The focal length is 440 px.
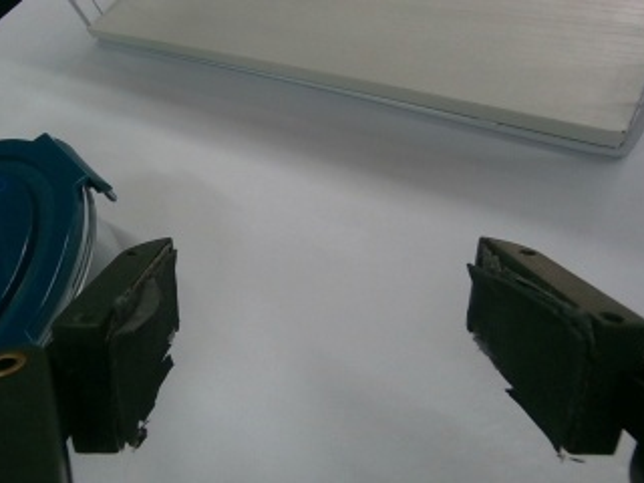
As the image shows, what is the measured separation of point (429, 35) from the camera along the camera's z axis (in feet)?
0.827

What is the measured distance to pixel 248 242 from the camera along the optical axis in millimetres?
226

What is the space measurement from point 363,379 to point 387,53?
0.180 metres

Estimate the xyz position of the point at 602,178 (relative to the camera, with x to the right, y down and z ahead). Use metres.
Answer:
(0.123, -0.028, 0.202)

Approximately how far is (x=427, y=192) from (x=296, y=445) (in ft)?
0.426

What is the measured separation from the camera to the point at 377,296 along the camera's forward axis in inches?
7.75

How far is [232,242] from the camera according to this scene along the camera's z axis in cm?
22.8

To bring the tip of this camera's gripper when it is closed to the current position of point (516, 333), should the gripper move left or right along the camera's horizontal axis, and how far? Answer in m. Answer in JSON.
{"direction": "right", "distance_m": 0.039}

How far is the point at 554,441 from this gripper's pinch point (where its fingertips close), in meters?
0.060

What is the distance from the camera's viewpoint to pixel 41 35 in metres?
0.397

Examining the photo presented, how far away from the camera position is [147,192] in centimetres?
26.0

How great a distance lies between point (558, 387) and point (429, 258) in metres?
0.124

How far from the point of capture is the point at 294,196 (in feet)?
0.770

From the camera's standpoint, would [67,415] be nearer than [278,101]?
Yes

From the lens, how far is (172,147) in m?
0.275

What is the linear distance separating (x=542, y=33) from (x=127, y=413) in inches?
10.11

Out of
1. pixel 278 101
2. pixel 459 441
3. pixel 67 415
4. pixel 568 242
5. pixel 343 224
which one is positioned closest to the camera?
pixel 67 415

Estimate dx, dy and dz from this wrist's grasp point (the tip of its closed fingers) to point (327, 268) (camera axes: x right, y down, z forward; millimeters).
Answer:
(2, 6, 96)

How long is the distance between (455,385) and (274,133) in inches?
6.67

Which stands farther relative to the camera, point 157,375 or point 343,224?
point 343,224

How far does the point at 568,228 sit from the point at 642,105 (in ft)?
0.179

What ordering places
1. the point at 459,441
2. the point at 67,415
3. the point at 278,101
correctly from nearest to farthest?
the point at 67,415
the point at 459,441
the point at 278,101

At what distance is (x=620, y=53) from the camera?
215 millimetres

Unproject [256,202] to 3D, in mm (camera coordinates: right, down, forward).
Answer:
(-36, -22, 238)

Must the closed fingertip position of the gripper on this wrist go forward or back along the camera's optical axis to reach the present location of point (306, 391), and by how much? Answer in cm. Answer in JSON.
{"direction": "forward", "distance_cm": 6.9}

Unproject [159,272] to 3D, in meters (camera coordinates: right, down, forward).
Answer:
(-0.033, 0.006, 0.087)

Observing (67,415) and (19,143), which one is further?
(19,143)
